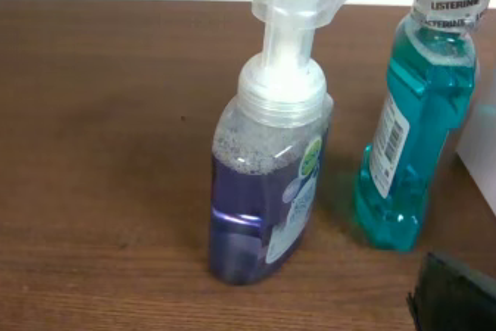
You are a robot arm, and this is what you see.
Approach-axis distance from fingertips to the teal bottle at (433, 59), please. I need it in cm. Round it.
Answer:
15 centimeters
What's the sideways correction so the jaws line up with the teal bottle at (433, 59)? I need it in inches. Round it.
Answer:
Right: 5 inches
